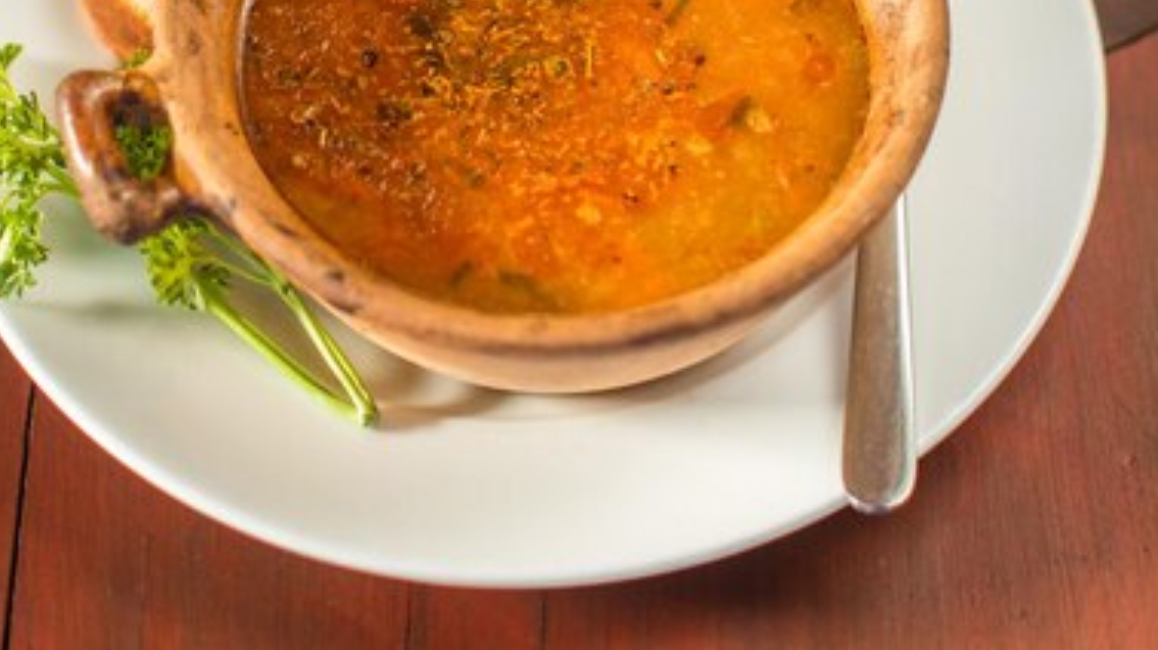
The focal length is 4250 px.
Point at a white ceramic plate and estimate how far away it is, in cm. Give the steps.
Position in the image: (491, 443)
Opposite edges: (59, 231), (1070, 249)
Span in pixels = √((1070 − 59)² + (249 − 231)²) = 1011 px
Real span ≈ 22.2 cm
Distance = focal length × real span / span in pixels = 4250 × 22.2 / 1011 = 93.3 cm
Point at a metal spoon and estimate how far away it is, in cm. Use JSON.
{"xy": [886, 240], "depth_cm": 94.4}
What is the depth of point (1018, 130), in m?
0.973
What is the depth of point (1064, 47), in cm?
98.6
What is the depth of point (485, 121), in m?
0.933
